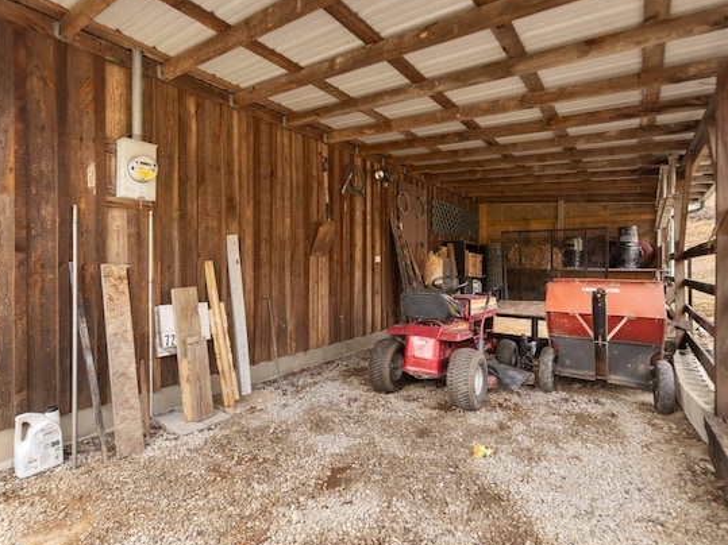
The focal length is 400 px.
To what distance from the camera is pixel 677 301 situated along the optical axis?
5220mm

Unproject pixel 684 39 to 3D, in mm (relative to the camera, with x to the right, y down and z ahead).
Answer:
(2196, -1607, 2920)

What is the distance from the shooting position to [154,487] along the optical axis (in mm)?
2234

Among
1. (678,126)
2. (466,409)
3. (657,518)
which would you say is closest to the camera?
(657,518)

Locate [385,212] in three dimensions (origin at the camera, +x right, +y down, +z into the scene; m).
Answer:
(0.33, -0.95, 6.42)

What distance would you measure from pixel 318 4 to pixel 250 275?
8.42 ft

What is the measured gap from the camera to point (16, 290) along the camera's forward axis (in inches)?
95.3

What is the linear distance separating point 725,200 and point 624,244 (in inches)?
228

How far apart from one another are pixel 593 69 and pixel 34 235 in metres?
4.35

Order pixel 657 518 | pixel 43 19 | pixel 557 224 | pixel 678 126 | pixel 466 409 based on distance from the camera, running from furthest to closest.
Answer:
1. pixel 557 224
2. pixel 678 126
3. pixel 466 409
4. pixel 43 19
5. pixel 657 518

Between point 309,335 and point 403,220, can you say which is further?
point 403,220

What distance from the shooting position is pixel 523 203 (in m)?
9.77

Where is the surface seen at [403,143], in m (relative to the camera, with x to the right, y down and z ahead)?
(0.51, -1.72, 5.42)

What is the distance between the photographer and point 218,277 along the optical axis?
376 centimetres

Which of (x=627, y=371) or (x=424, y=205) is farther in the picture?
(x=424, y=205)

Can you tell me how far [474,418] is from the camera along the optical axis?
331 centimetres

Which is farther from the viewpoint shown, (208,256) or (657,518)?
(208,256)

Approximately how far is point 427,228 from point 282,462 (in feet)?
18.8

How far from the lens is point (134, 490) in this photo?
2.20 m

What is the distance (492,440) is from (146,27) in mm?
3768

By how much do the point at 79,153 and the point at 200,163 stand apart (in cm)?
101

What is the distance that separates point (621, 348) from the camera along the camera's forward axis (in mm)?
3788

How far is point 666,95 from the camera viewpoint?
3839mm
